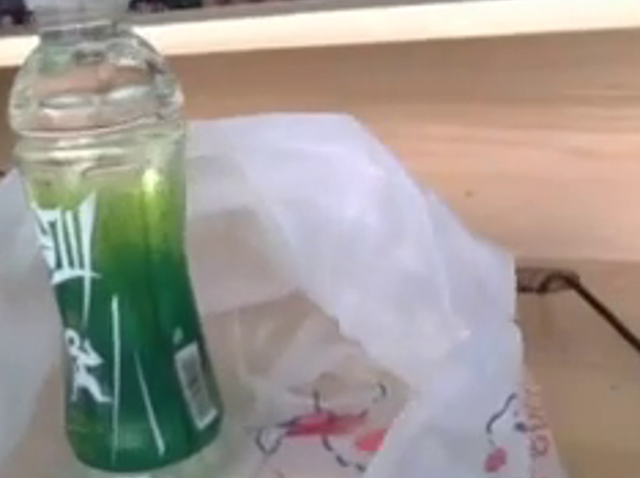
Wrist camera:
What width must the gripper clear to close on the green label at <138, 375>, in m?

0.058 m

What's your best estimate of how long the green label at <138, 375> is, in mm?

127 mm

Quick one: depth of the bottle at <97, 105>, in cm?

34.9 cm

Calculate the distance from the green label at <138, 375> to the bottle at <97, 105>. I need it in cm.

11.5 cm

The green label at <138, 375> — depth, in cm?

38.7 cm

